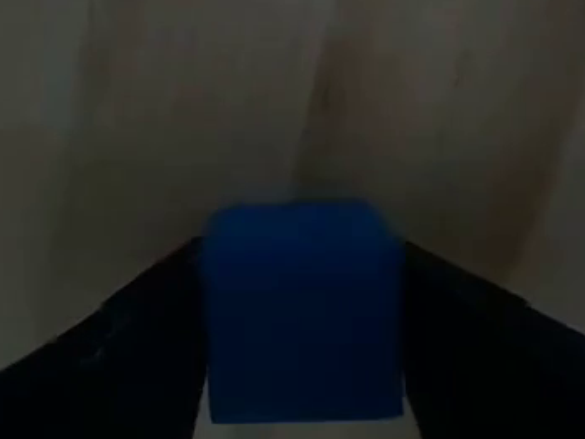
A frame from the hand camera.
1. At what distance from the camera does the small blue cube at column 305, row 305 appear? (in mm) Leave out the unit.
87
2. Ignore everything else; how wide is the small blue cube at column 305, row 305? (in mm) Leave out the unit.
32
